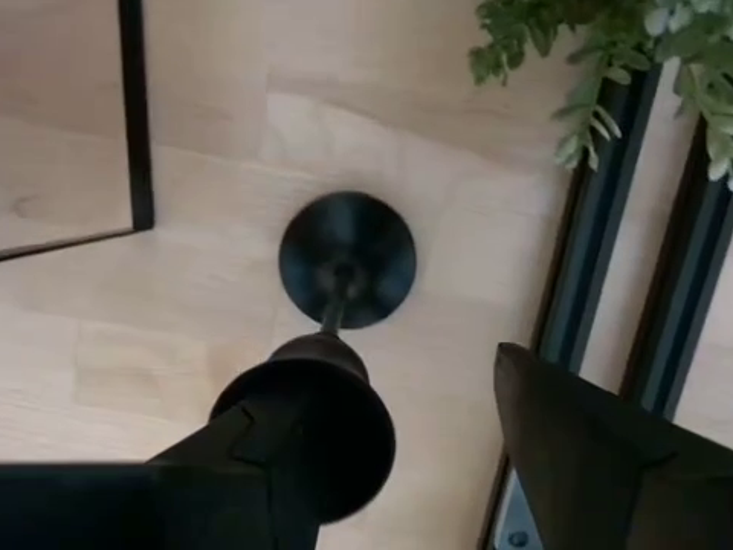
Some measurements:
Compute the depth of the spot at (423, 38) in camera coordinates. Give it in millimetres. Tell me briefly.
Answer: The spot at (423, 38) sits 232 mm from the camera.
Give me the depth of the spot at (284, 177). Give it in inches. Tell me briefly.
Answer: The spot at (284, 177) has a depth from the camera of 9.5 in.
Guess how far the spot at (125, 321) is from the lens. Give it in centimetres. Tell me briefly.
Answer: The camera is separated from the spot at (125, 321) by 25.3 cm.
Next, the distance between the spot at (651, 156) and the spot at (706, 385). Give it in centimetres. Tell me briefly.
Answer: The distance from the spot at (651, 156) to the spot at (706, 385) is 12.3 cm.
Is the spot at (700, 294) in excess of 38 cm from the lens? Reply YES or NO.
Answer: NO.
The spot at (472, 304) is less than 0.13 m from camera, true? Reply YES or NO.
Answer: NO.
